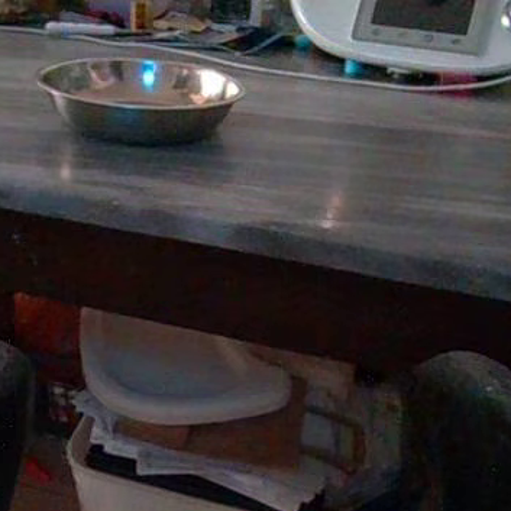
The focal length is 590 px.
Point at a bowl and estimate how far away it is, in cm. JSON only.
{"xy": [126, 90], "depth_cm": 42.2}
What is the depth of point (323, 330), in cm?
33.0
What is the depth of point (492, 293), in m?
0.28
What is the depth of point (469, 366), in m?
0.09
